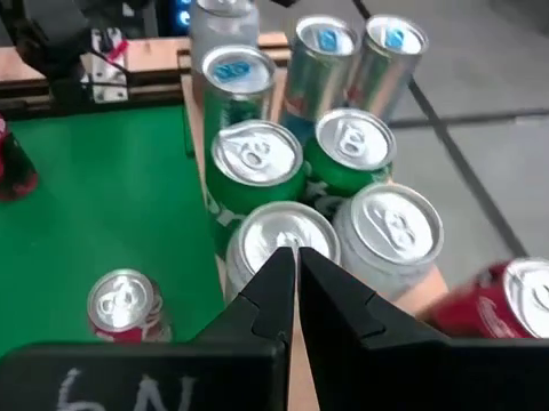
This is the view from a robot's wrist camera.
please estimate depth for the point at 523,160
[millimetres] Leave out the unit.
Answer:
1844
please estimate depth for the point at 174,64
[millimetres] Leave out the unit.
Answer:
661
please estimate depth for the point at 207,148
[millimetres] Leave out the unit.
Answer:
295
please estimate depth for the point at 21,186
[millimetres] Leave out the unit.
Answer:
468
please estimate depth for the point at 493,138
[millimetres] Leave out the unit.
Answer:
1906
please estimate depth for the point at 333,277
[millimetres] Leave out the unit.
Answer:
84
